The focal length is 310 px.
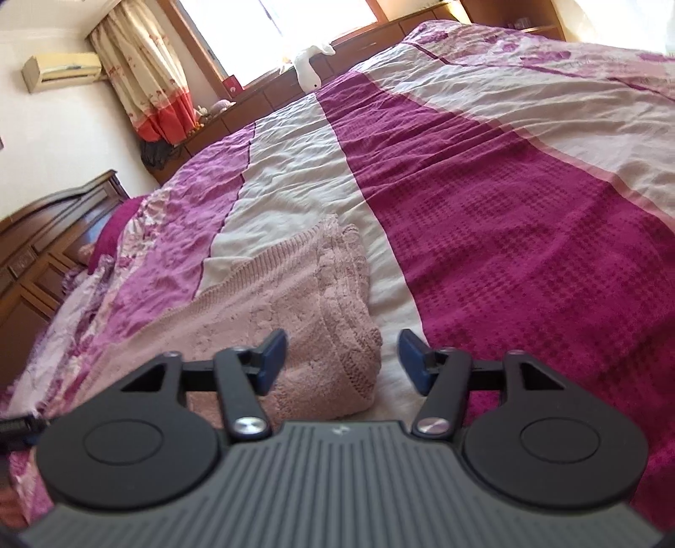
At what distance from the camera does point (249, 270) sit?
1.151ft

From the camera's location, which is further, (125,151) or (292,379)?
(125,151)

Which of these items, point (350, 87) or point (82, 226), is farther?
point (82, 226)

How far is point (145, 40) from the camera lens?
1.769 m

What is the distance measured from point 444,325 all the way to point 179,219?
101.2 cm

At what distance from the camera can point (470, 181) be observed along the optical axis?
0.274m

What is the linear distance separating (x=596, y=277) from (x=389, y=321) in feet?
0.462

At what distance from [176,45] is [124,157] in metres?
1.154

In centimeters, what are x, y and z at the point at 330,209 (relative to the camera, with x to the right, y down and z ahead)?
(-1.4, -6.3, 38.0)

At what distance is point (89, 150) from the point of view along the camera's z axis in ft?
5.268

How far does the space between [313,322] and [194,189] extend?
103.7 centimetres

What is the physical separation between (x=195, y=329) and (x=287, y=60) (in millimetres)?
2674

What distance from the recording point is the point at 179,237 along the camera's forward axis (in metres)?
0.749

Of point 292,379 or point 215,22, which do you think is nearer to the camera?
point 292,379

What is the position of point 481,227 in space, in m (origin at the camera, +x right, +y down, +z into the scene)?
(0.106, -0.026, 0.222)

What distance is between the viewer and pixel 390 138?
0.463 metres

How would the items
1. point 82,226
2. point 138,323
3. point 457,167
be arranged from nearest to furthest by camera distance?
point 457,167 → point 138,323 → point 82,226

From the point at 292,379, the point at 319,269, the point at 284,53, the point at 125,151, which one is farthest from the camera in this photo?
the point at 284,53

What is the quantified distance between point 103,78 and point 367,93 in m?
2.700

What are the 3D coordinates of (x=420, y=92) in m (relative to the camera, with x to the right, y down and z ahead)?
(0.164, -0.352, 0.573)

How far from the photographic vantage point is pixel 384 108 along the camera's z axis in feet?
2.135

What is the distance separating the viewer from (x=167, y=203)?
1.109m

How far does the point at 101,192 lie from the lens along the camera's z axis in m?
1.621
